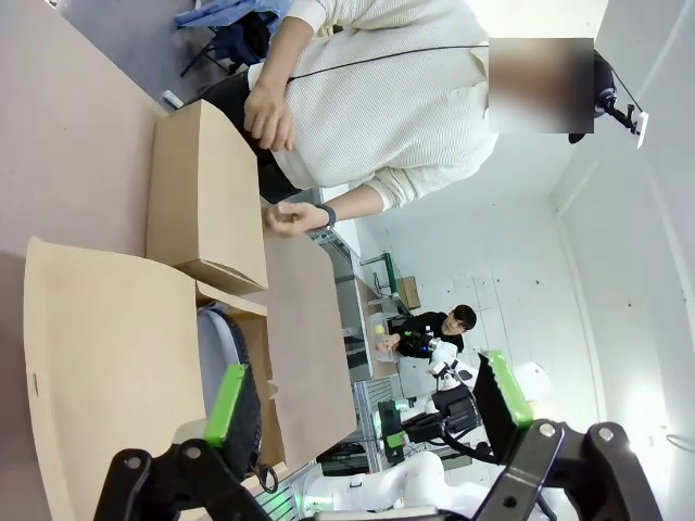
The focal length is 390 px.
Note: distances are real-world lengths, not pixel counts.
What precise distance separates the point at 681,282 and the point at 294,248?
247.2cm

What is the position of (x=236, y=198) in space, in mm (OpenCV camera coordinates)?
(-157, -96, 538)

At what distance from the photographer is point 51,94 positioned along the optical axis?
31.5cm

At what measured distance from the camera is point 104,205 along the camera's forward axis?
39.1 cm

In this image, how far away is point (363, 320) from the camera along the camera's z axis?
226.3cm

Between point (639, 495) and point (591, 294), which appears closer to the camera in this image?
point (639, 495)

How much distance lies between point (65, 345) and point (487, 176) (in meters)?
3.66

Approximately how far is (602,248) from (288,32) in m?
3.25

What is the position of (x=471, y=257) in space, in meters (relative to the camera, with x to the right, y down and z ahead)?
(1.237, -0.084, 3.789)

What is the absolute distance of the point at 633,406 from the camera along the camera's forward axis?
2428 millimetres

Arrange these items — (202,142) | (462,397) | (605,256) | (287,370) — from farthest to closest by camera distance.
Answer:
1. (605,256)
2. (287,370)
3. (462,397)
4. (202,142)

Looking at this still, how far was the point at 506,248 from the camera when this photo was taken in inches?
147.27

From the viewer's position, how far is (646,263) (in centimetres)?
229.8

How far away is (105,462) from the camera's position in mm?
228

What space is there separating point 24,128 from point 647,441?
3.51 meters

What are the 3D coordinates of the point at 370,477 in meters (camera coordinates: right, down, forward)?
(0.066, 0.589, 0.994)

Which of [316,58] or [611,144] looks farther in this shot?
[611,144]

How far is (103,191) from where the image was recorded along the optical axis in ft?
1.28

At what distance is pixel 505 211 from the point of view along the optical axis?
3874 mm

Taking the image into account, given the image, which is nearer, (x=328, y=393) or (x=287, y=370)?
(x=287, y=370)

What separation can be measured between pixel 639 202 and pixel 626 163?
32.0 cm

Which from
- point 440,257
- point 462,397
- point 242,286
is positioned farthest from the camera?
point 440,257

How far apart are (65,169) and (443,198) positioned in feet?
11.92
